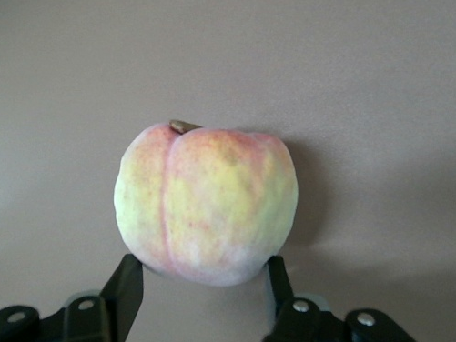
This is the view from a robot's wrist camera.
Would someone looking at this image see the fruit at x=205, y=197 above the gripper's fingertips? Yes.
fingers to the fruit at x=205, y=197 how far The fruit at x=205, y=197 is located 2.2 in from the end effector's fingertips.
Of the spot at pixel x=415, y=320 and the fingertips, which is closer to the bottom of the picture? The spot at pixel x=415, y=320 is nearer the bottom of the picture than the fingertips.
